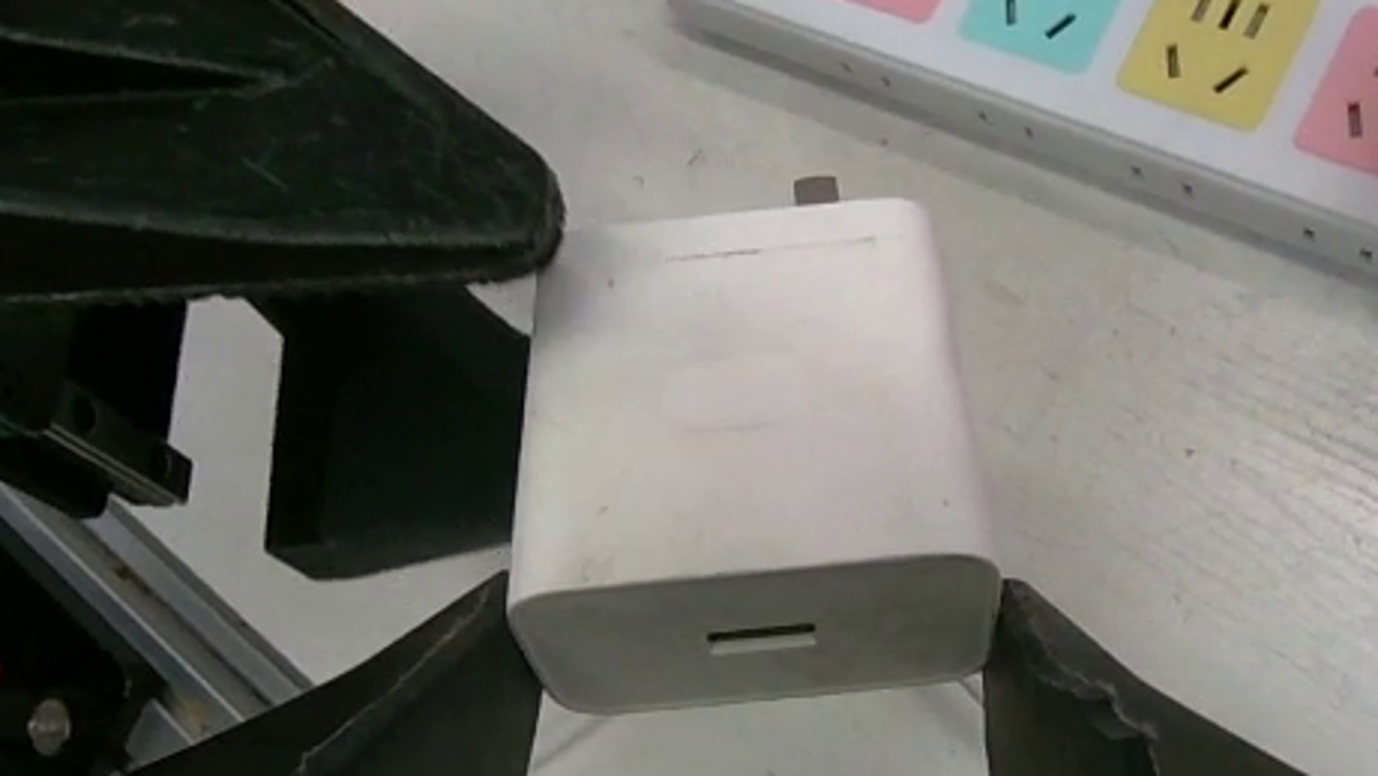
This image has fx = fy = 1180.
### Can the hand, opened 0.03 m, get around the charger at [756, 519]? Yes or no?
No.

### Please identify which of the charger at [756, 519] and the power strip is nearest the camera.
The charger.

